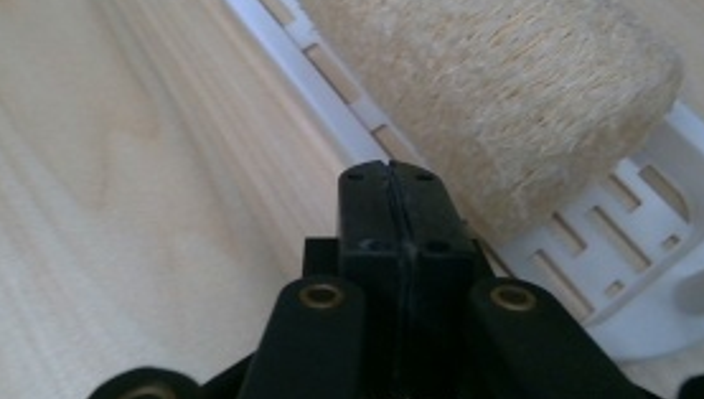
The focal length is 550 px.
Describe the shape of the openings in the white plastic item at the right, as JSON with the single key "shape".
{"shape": "elongated rectangular slots"}
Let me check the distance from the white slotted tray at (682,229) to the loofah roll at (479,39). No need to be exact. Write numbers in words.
Seven centimetres.
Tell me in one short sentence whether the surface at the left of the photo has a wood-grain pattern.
Yes, the surface at the left has a pale wood-grain pattern.
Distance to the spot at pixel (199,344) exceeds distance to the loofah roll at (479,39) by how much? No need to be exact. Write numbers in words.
Two centimetres.
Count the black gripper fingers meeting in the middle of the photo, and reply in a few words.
Two fingers.
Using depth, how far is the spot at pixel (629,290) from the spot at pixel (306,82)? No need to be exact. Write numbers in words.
Nine centimetres.
